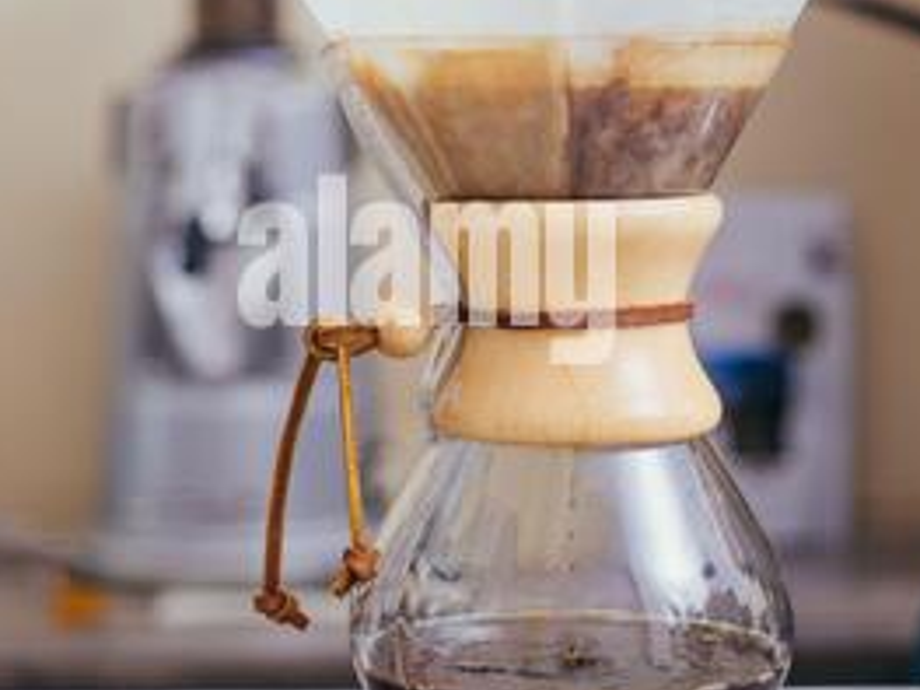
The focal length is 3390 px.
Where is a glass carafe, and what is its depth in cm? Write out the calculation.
Position in the image: (571, 611)
Edge pixels: (355, 611), (788, 614)
Size in the image = √((788 − 355)² + (614 − 611)²) = 433 px
Real size ≈ 12.7 cm
Distance = focal length × real size / size in the image = 3390 × 12.7 / 433 = 99.4 cm
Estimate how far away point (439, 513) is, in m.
1.00
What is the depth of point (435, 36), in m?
0.97
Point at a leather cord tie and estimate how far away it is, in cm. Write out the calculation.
Position in the image: (362, 544)
Edge pixels: (299, 628), (337, 323)
Size in the image = √((337 − 299)² + (628 − 323)²) = 307 px
Real size ≈ 9.2 cm
Distance = focal length × real size / size in the image = 3390 × 9.2 / 307 = 101.6 cm
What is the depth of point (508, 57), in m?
0.96
